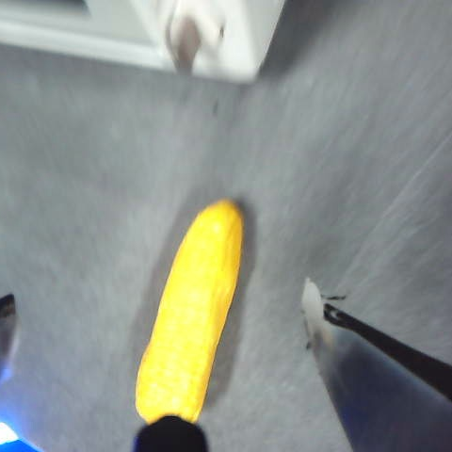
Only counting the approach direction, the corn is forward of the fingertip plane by 9.0 centimetres.
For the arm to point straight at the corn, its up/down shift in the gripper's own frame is 6.0 centimetres down.
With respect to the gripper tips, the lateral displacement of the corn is 1.8 centimetres right.
